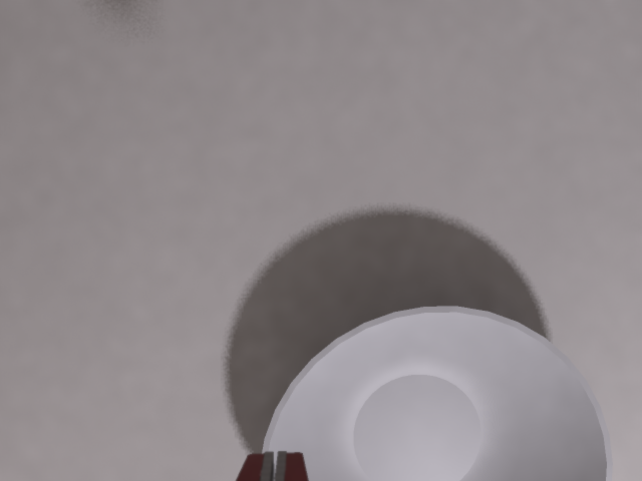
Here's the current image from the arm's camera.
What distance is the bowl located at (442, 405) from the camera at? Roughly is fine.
It's roughly 11 inches from the lens.
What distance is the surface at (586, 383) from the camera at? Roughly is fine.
It's roughly 9 inches from the lens.
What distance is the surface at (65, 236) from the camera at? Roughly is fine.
It's roughly 10 inches from the lens.
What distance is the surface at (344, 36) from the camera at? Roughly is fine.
It's roughly 10 inches from the lens.
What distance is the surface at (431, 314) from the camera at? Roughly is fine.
It's roughly 9 inches from the lens.
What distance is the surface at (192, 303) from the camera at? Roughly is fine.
It's roughly 10 inches from the lens.
